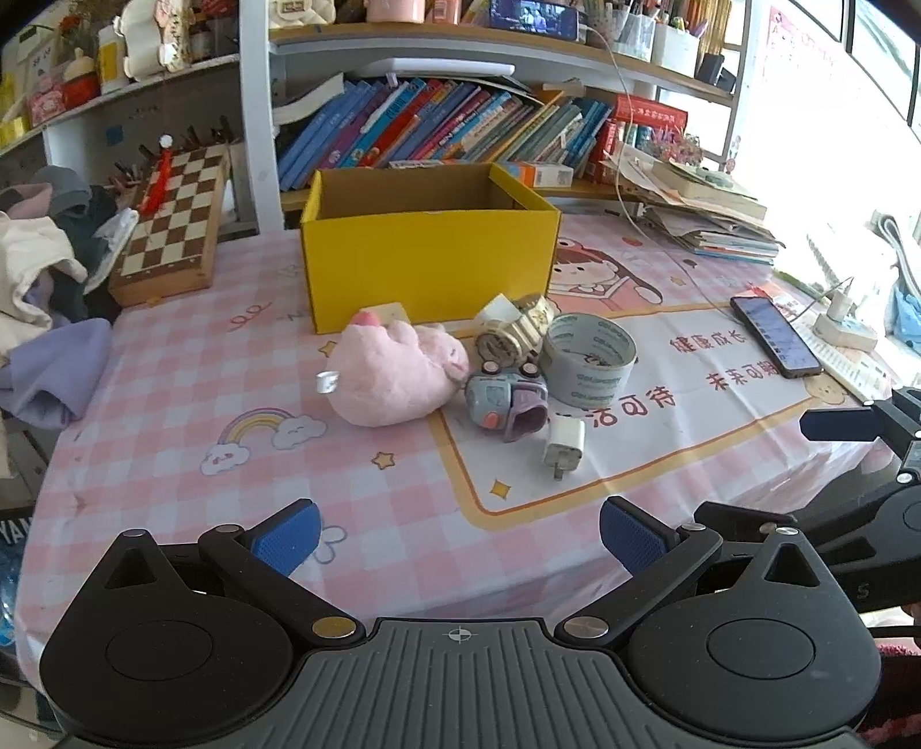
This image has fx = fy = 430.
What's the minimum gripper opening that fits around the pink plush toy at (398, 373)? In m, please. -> Around 0.096 metres.
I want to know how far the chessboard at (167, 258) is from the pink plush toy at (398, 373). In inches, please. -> Around 15.3 inches.
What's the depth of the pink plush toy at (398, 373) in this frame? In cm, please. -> Around 27.7 centimetres.
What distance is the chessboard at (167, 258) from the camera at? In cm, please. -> Around 42.3 centimetres.
